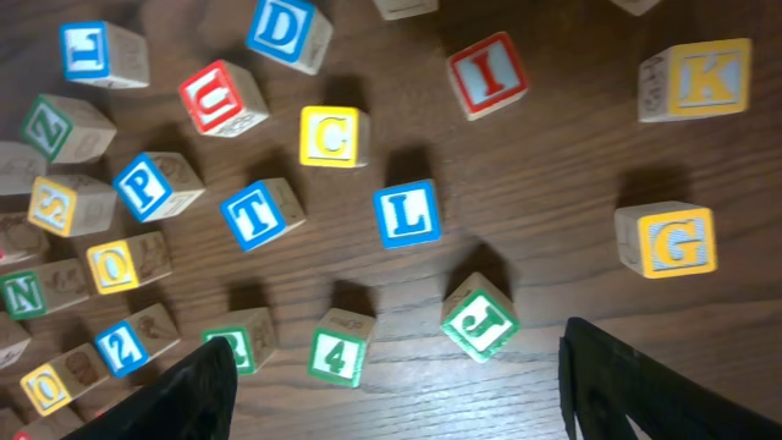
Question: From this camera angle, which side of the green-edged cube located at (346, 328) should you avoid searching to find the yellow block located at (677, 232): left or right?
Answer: left

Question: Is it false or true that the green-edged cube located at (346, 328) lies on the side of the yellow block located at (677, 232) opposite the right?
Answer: true

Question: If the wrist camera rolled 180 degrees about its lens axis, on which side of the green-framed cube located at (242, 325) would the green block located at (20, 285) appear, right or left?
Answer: right

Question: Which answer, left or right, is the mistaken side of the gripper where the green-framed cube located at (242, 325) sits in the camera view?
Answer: right

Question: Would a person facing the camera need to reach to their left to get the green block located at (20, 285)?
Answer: no

